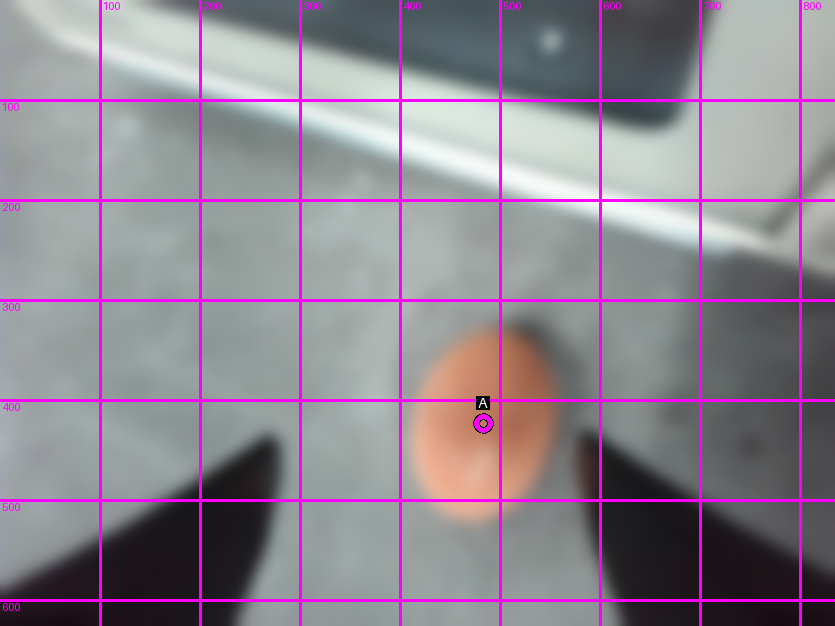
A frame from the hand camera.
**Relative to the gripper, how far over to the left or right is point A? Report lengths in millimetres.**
15 mm right.

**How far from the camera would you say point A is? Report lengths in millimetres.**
Approximately 171 mm.

